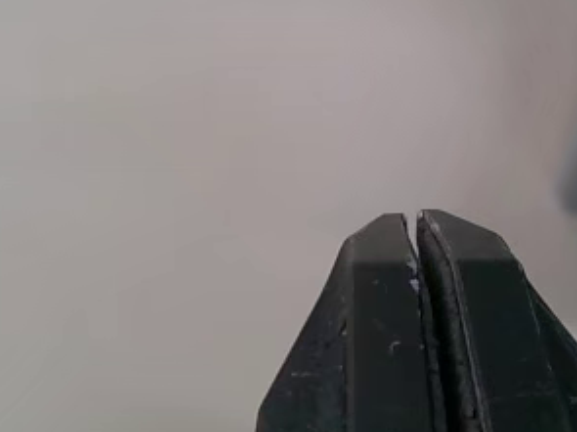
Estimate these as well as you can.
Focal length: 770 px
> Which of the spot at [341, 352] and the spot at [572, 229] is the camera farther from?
the spot at [572, 229]
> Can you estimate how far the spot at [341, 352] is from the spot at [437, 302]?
around 1.2 centimetres
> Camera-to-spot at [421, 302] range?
around 7.3 centimetres
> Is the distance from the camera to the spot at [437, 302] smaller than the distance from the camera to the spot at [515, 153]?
yes
